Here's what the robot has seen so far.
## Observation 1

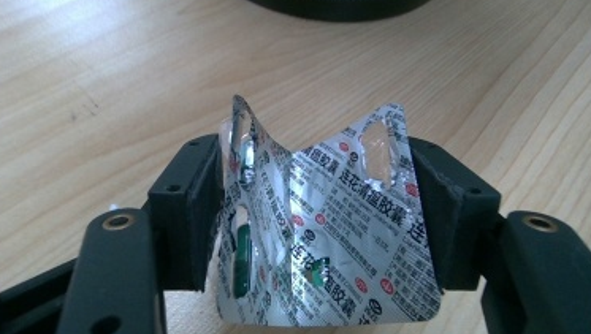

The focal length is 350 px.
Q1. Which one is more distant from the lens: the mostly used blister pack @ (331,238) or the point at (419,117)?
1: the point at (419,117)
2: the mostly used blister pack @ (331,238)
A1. 1

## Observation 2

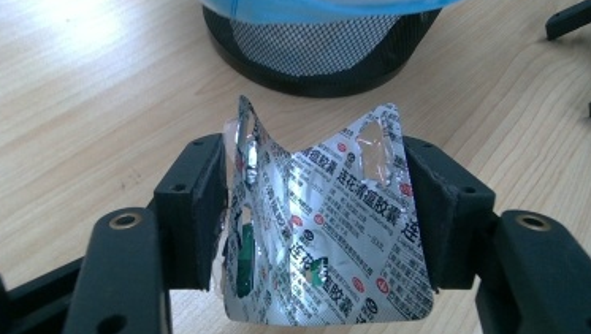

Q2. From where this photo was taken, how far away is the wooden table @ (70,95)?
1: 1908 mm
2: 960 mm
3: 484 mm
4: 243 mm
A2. 4

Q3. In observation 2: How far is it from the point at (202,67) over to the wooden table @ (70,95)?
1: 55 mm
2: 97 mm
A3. 2

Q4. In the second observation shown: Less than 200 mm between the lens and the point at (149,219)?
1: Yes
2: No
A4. 1

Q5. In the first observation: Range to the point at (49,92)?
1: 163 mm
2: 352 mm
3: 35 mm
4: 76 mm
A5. 1

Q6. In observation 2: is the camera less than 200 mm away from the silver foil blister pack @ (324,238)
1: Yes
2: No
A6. 1

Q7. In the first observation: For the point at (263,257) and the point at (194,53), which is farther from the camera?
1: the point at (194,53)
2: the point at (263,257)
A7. 1

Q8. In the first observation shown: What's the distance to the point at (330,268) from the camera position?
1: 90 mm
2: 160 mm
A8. 1

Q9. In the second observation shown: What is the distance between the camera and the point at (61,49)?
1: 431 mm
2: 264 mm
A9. 2

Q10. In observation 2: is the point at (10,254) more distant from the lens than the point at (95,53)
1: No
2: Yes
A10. 1

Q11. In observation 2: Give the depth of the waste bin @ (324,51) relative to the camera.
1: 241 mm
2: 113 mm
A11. 1

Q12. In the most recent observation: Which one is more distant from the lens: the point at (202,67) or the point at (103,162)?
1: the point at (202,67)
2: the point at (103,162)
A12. 1

